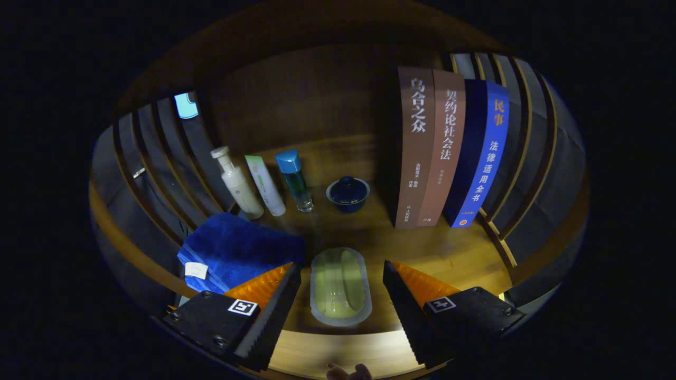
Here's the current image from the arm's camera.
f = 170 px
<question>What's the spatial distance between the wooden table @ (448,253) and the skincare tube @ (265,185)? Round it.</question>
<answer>approx. 33 cm</answer>
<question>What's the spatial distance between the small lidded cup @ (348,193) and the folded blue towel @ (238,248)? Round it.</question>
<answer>approx. 20 cm</answer>
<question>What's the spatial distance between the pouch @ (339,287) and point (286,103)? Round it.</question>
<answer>approx. 35 cm</answer>
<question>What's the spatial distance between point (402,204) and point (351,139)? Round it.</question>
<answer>approx. 19 cm</answer>
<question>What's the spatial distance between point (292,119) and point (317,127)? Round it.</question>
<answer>approx. 5 cm</answer>
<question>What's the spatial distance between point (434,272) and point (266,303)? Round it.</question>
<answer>approx. 22 cm</answer>
